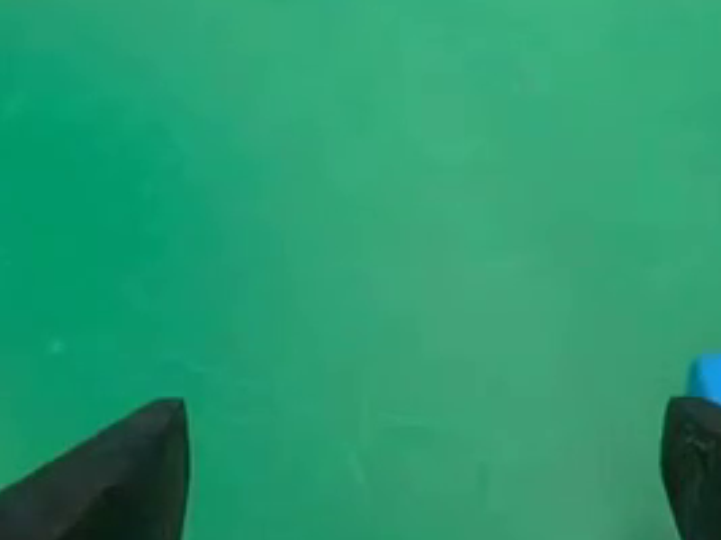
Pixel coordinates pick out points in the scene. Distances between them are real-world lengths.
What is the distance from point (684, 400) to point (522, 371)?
0.052 m

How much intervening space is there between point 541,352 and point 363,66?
0.272 feet

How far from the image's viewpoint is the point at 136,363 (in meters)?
0.173

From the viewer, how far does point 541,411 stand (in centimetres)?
15.0

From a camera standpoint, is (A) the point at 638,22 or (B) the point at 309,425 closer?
(B) the point at 309,425

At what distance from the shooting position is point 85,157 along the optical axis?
0.206m

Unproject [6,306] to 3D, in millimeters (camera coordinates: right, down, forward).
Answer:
(-77, 8, 187)

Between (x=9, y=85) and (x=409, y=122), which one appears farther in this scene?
(x=9, y=85)

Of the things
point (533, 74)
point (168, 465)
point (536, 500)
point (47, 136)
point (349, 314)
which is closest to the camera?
point (168, 465)

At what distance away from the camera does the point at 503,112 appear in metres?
0.186

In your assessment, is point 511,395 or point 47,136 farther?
point 47,136

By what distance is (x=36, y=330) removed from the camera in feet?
0.598

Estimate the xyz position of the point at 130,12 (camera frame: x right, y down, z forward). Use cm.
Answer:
(-6.1, -6.8, 23.0)

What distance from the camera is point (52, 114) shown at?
216 mm

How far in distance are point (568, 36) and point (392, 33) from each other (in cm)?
4.0

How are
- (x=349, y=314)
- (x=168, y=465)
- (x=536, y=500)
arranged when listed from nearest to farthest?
(x=168, y=465)
(x=536, y=500)
(x=349, y=314)

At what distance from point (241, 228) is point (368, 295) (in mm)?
34

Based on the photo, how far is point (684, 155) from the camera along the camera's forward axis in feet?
0.559

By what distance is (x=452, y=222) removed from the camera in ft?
0.570

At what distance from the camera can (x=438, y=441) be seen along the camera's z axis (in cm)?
15.1

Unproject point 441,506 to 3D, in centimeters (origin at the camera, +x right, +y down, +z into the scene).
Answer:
(1.3, 3.9, 14.5)

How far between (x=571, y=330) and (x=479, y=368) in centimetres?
1.8

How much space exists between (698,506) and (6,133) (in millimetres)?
184
